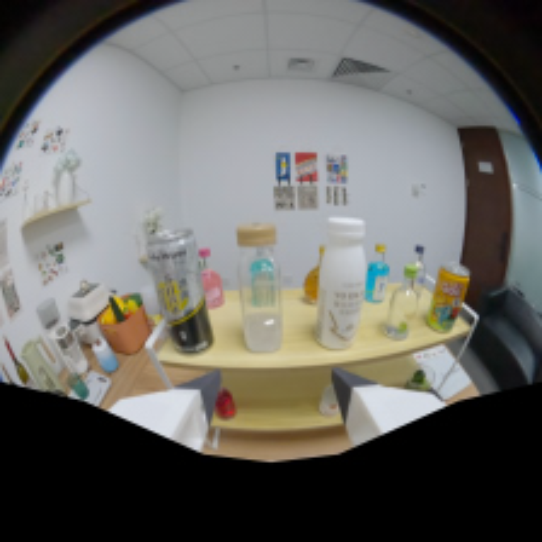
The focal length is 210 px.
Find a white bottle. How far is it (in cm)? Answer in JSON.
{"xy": [342, 291], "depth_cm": 20.4}
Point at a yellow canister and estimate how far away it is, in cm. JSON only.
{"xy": [448, 284], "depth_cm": 20.4}
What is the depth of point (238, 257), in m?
2.119
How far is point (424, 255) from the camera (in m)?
2.076
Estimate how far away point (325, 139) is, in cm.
168.1
